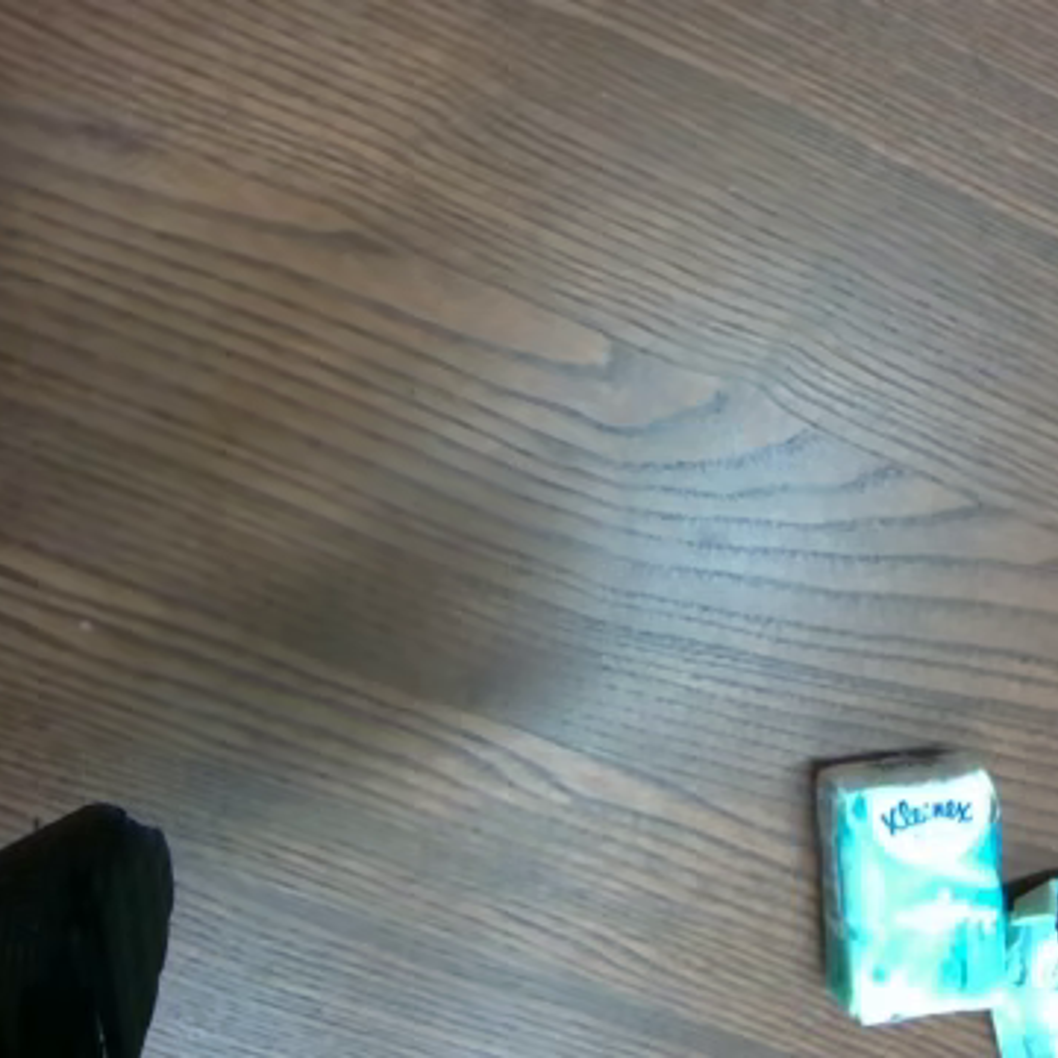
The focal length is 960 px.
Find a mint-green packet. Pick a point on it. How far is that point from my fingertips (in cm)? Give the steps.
Where the fingertips would meet: at (598, 870), depth ≈ 9.5 cm
Mint-green packet: at (906, 806), depth ≈ 28.5 cm
Forward = object depth - fingertip depth = 28.5 - 9.5 = 19.0 cm
Right of the fingertips ≈ 9.1 cm
Down from the fingertips ≈ 4.8 cm
Total distance = sqrt(forward^2 + right^2 + down^2) = sqrt(19.0^2 + 9.1^2 + 4.8^2) = 21.6 cm
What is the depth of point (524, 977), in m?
0.301
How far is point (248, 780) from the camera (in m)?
0.285
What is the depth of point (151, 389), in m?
0.275
